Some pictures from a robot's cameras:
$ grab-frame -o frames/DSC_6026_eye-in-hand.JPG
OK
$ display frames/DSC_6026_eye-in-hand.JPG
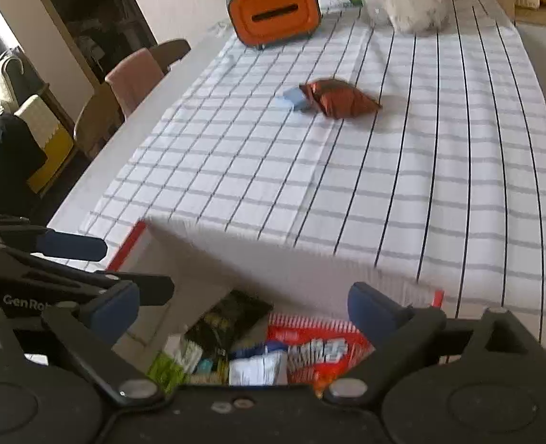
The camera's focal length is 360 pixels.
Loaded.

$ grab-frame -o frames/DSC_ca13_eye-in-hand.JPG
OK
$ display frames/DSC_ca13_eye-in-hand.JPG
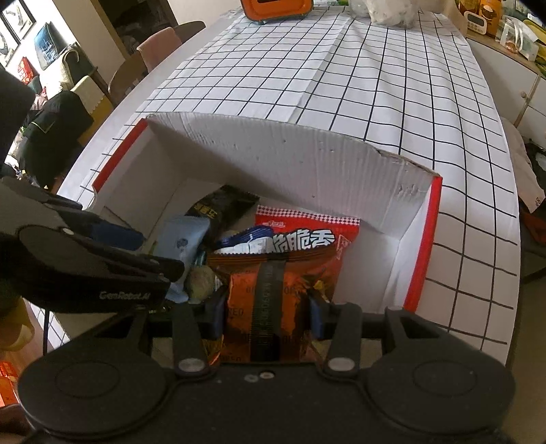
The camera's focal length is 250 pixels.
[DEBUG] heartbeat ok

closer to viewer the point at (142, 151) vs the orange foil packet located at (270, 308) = The orange foil packet located at (270, 308)
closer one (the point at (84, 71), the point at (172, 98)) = The point at (172, 98)
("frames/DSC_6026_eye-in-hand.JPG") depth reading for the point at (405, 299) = 0.245 meters
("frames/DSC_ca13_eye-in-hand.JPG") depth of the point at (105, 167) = 0.208 meters
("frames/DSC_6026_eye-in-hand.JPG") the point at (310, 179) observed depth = 0.458 meters
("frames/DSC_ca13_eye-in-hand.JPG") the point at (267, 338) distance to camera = 0.101 meters
